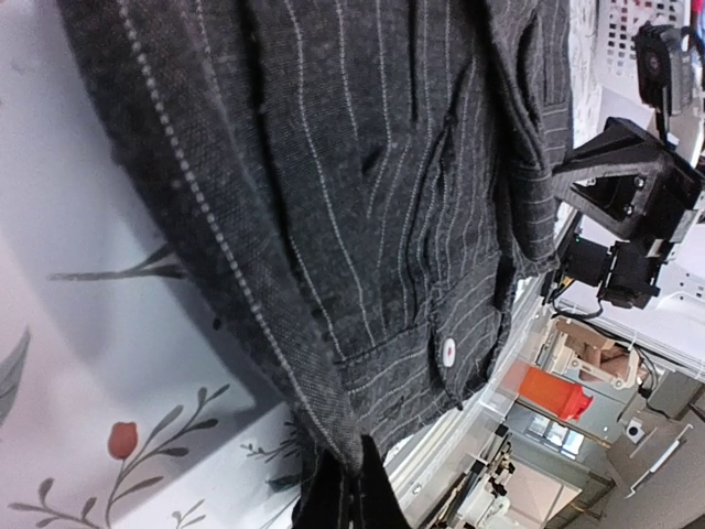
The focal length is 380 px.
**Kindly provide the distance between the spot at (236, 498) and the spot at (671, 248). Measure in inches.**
Approx. 10.8in.

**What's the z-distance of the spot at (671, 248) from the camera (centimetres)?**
Approx. 18.3cm.

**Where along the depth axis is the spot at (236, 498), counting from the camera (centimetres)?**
Approx. 10.1cm.

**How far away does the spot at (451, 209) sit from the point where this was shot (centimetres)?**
Approx. 11.6cm.

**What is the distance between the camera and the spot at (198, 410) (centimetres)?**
Approx. 7.8cm.

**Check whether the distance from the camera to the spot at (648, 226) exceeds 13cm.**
Yes.

